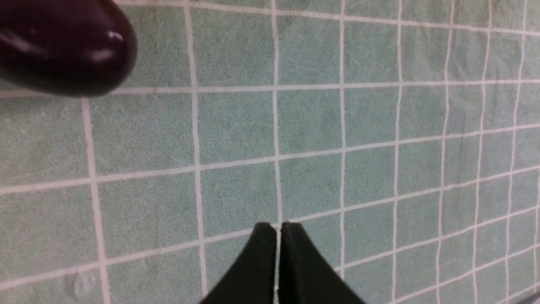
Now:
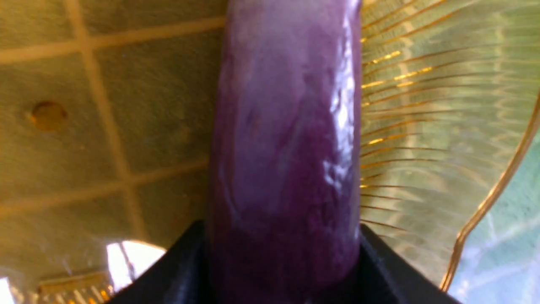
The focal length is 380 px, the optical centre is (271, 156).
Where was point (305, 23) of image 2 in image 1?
out of view
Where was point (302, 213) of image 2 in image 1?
out of view
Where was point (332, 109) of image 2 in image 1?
out of view
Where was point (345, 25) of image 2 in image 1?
out of view
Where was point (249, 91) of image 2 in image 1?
out of view
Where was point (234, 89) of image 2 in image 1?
out of view
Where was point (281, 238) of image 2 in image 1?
out of view
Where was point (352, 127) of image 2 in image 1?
out of view
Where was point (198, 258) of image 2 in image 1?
on the gripper
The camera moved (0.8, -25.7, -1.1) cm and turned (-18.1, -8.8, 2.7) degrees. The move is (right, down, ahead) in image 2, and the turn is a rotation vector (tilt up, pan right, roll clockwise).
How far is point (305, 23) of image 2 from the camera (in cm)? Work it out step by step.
Match in image 1: out of view, so can't triangulate
Estimated depth ≈ 8.0 cm
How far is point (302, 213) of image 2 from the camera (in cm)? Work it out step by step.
Match in image 1: out of view, so can't triangulate
Estimated depth ≈ 8.1 cm
